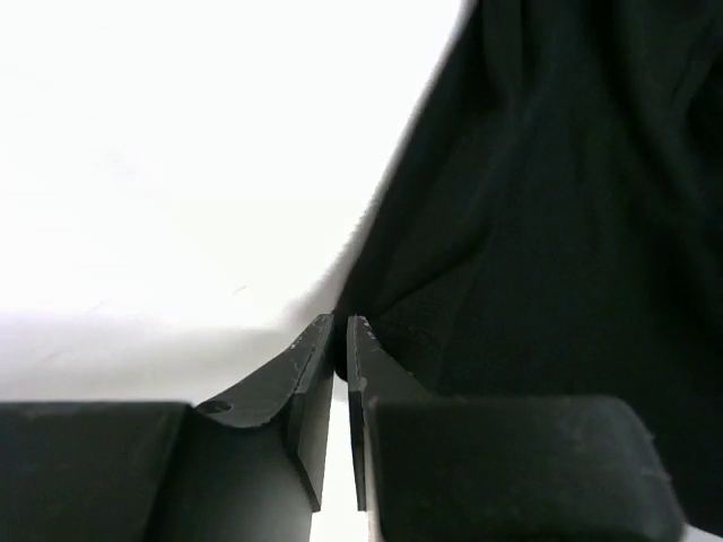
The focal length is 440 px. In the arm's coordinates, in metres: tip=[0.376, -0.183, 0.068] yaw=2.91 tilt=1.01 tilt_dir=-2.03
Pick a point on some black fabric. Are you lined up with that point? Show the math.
Black fabric: pixel (540, 259)
Where the gripper would land if it went straight down: (305, 324)
Offset right in the image ≈ 0.124 m
Offset up in the image ≈ 0.033 m
Image right, in the arm's axes = (cos(yaw), sin(yaw)) = (cos(2.91), sin(2.91)) = (-0.973, 0.230)
Image up, in the arm's axes = (-sin(yaw), cos(yaw)) = (-0.230, -0.973)
Move = offset right · image right + offset up · image up = 0.124 · (-0.973, 0.230) + 0.033 · (-0.230, -0.973) = (-0.128, -0.004) m
Goal = tip + move = (0.376, -0.183) + (-0.128, -0.004) = (0.248, -0.187) m
Length of the move = √((-0.128)² + (-0.004)²) = 0.128 m
Lined up (within 0.02 m)? 0.128 ≥ 0.02, so no
